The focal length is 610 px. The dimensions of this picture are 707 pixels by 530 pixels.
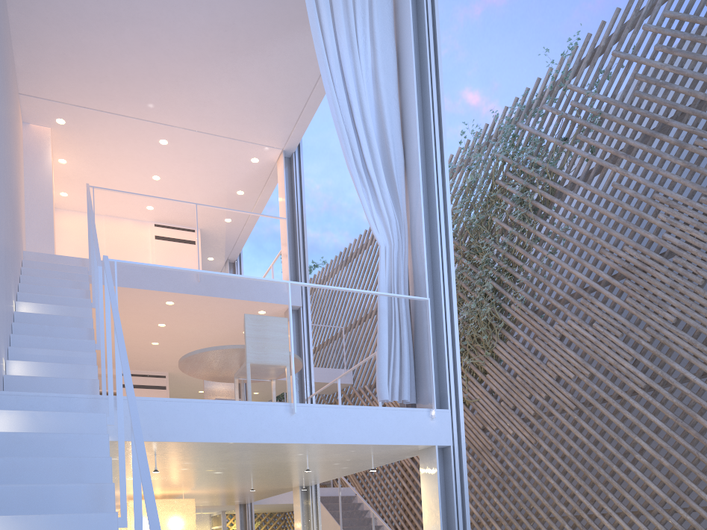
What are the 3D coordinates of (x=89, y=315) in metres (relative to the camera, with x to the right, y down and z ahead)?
(-1.42, 0.25, 3.42)

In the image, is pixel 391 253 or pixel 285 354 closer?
pixel 285 354

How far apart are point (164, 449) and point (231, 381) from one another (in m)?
0.99

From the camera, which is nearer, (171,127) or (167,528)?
(167,528)

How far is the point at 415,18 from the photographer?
3588 millimetres

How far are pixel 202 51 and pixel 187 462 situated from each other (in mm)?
2579

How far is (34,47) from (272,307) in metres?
1.98

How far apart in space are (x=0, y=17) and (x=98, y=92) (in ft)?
3.52

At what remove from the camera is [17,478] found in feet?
5.47

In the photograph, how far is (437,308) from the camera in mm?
2987

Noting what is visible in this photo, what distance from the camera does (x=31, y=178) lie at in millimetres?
4617

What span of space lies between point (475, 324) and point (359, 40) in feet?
8.47

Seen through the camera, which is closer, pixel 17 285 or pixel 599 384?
pixel 17 285

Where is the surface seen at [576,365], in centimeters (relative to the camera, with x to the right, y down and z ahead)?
(154, 65, 431)

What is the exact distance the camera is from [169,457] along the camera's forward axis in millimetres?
2577

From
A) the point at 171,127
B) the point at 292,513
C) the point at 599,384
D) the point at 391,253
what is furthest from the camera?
the point at 292,513

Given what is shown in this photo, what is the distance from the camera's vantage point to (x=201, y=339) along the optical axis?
5284 millimetres

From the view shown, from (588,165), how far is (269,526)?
5.66 m

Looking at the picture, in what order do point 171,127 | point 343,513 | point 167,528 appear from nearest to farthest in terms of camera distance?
point 167,528
point 171,127
point 343,513

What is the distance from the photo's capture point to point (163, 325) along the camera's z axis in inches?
194

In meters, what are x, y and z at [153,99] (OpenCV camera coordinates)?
(-1.30, -0.99, 4.66)

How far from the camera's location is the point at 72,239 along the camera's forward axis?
5.65 meters

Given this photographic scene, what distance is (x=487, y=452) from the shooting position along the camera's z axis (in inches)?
190
